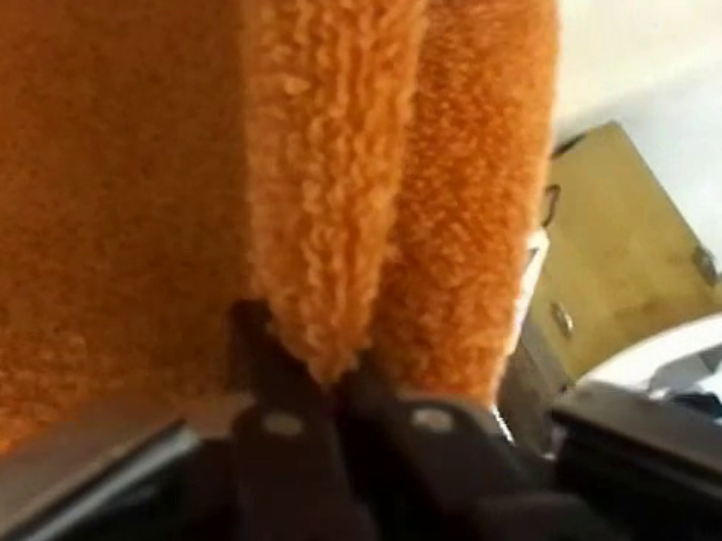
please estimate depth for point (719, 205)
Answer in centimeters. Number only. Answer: 309.9
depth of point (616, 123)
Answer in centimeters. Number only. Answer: 253.0
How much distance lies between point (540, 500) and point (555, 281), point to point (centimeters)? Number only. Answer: 243.4
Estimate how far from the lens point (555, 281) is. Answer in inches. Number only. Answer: 99.0
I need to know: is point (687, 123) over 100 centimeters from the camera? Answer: yes
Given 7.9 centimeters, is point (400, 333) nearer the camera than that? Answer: no
